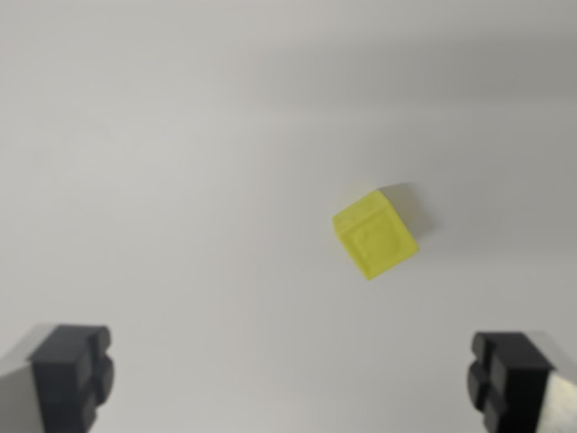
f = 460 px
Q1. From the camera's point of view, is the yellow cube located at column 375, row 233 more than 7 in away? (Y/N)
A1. Y.

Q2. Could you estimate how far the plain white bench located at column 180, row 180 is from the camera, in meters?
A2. 0.440

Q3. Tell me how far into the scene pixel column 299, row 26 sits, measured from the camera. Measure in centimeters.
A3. 40.2

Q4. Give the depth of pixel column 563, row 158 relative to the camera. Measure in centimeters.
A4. 42.8

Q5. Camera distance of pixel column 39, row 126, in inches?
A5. 16.9

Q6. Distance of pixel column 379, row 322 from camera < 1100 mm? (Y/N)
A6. Y.

